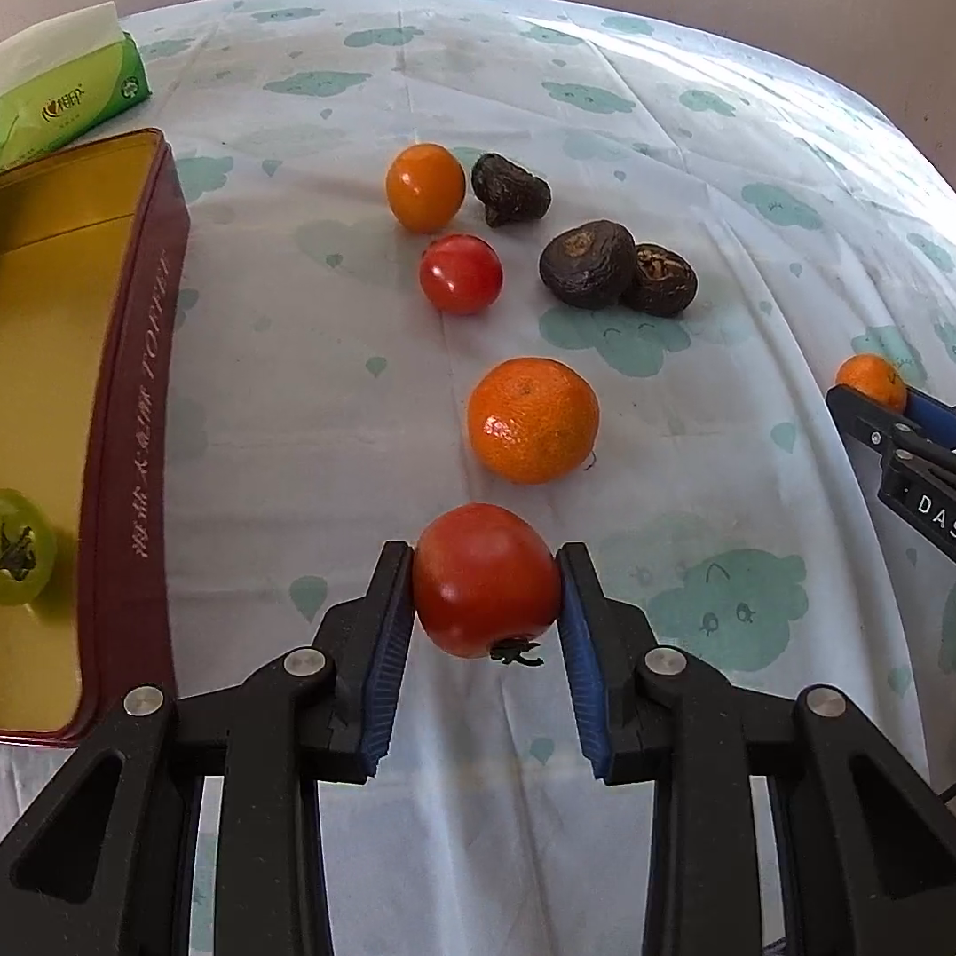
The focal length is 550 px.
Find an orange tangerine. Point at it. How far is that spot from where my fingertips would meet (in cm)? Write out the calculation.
Where the fingertips would meet: at (485, 561), depth ≈ 13.1 cm
Orange tangerine: at (533, 420), depth ≈ 15.8 cm
Forward = object depth - fingertip depth = 15.8 - 13.1 = 2.7 cm
Right of the fingertips ≈ 1.4 cm
Down from the fingertips ≈ -3.4 cm
Total distance = √(forward² + right² + down²) = √(2.7² + 1.4² + (-3.4)²) = 4.6 cm
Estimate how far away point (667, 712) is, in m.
0.069
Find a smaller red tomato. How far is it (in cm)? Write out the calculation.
Pixel: (462, 273)
Opposite edges: (418, 275), (503, 275)
Size in pixels = 503 - 418 = 85 px
True size ≈ 3.2 cm
Depth = focal length × true size / size in pixels = 550 × 3.2 / 85 = 20.7 cm
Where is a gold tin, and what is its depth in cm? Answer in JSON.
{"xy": [131, 384], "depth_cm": 14.1}
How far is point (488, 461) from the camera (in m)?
0.167
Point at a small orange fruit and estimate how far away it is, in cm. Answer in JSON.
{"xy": [426, 186], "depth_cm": 20.9}
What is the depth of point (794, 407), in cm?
21.3
